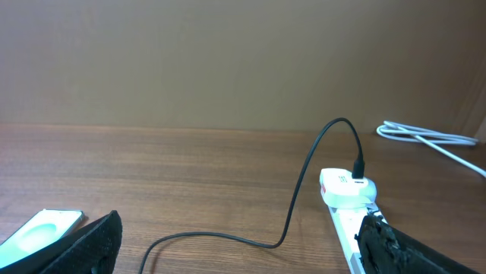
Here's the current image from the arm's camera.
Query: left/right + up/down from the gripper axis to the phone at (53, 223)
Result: 256 mm to the left, 174 mm down
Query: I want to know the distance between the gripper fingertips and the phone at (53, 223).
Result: approx. 358 mm
